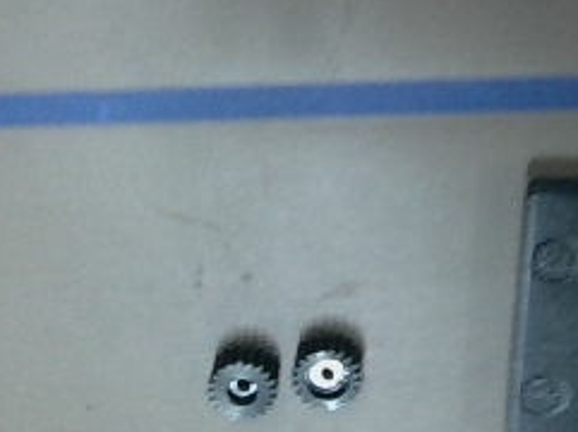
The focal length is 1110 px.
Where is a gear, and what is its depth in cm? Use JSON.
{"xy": [245, 378], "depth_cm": 33.5}
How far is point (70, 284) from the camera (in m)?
0.337
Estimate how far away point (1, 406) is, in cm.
35.4
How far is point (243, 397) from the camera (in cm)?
34.3
